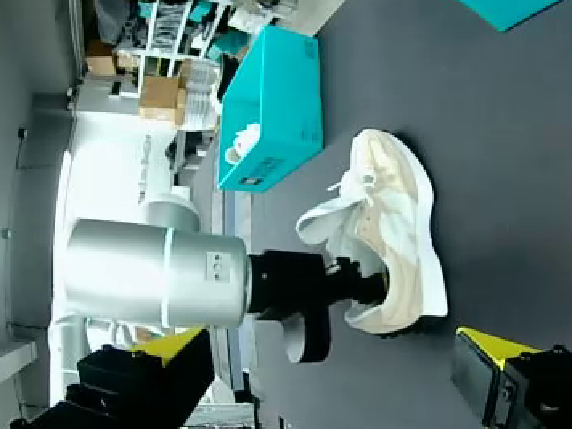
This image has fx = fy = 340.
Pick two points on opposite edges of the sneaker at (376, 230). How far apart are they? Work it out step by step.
Physical span ≈ 20.6 cm
Endpoints: (345, 174), (424, 314)
Span in the image = √((424 - 345)² + (314 - 174)²) = 161 px
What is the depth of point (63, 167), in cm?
374.5
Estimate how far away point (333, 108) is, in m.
0.664
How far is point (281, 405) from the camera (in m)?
0.817
